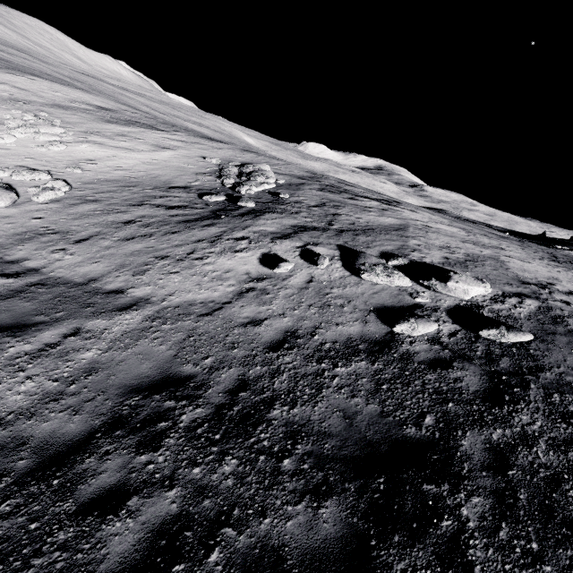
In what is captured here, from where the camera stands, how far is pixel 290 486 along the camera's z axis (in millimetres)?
3979

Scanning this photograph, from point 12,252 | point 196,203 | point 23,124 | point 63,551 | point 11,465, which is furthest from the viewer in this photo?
point 23,124

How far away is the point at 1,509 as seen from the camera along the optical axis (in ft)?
12.3

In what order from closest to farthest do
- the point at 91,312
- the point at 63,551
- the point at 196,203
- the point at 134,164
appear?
the point at 63,551 → the point at 91,312 → the point at 196,203 → the point at 134,164

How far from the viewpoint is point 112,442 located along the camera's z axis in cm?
453

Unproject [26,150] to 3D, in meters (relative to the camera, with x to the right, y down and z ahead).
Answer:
(-15.21, -7.93, 16.75)

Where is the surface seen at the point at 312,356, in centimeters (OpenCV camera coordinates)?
(55, 151, 617)

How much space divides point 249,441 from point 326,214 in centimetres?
1099

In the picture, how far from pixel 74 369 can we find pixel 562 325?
11.7 metres

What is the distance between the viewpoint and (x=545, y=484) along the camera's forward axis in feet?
13.1

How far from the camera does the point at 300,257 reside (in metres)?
9.63

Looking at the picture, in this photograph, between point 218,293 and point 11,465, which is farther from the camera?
point 218,293

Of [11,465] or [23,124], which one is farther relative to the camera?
[23,124]

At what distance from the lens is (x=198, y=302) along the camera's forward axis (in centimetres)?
791

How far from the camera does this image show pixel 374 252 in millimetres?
10266

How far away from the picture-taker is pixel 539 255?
63.4 feet

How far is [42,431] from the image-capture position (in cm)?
468

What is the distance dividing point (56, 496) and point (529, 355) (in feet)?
29.4

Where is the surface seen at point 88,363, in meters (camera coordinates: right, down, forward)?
(-4.14, 1.60, 5.98)

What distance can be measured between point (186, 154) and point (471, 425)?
23.1 metres

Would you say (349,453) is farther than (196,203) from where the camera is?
No

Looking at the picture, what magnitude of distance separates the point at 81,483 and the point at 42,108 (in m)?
29.6

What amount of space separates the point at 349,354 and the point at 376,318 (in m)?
1.51
